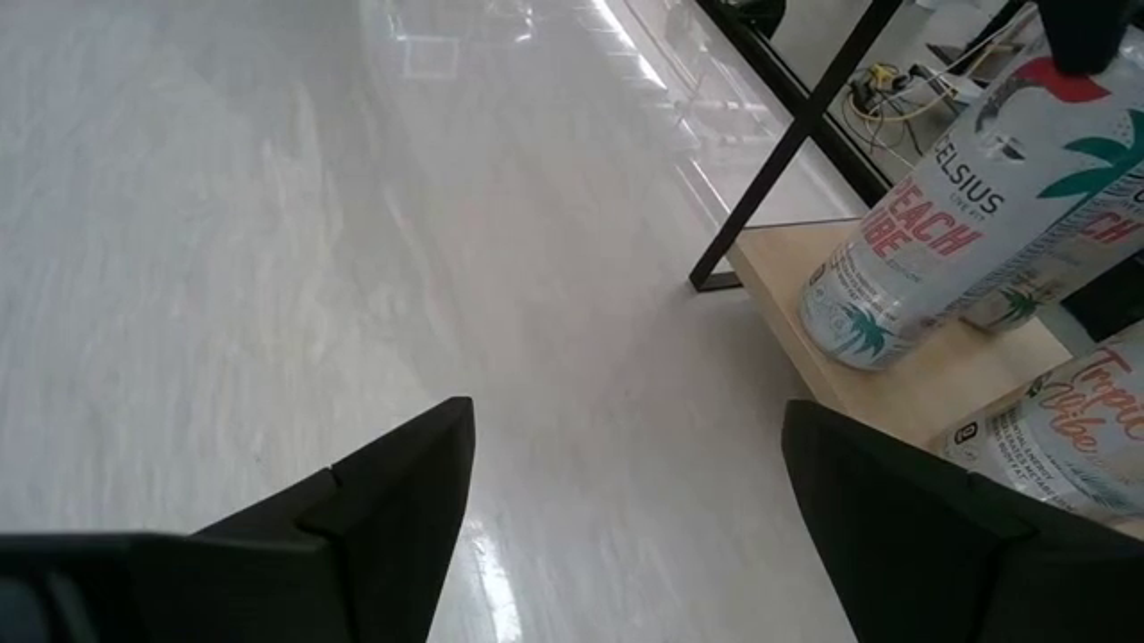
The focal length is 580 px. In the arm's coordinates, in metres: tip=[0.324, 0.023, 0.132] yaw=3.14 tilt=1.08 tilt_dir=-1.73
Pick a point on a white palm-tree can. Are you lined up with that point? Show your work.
White palm-tree can: pixel (1034, 163)
Spot straight below the gripper: (500, 608)
Gap right in the picture ≈ 0.148 m
Gap up in the picture ≈ 0.116 m
Picture right, in the arm's axes = (cos(yaw), sin(yaw)) = (cos(3.14), sin(3.14)) = (-1.000, 0.002)
Picture up, in the arm's axes = (-sin(yaw), cos(yaw)) = (-0.002, -1.000)
Move = gap right × picture right + gap up × picture up = 0.148 × (-1.000, 0.002) + 0.116 × (-0.002, -1.000) = (-0.148, -0.116) m
Goal = tip + move = (0.324, 0.023) + (-0.148, -0.116) = (0.176, -0.093) m
Distance to move = √((-0.148)² + (-0.116)²) = 0.188 m
Lined up (within 0.02 m)? 0.188 ≥ 0.02, so no
